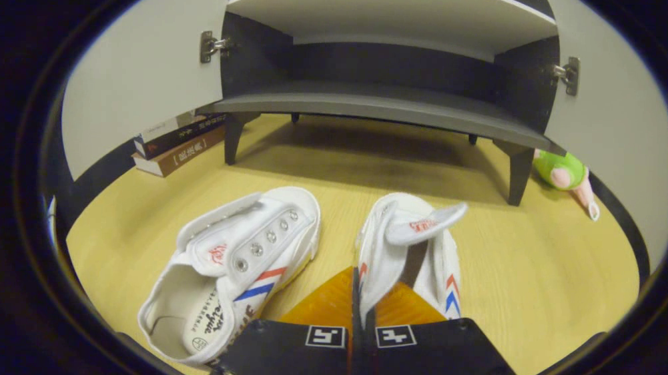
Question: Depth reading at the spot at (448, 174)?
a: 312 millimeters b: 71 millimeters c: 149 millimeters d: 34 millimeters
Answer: a: 312 millimeters

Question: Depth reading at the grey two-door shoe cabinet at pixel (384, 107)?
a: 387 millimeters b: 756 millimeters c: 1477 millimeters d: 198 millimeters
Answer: d: 198 millimeters

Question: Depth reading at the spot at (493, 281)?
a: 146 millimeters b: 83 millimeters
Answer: a: 146 millimeters

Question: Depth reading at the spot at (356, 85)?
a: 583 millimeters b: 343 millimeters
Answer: b: 343 millimeters

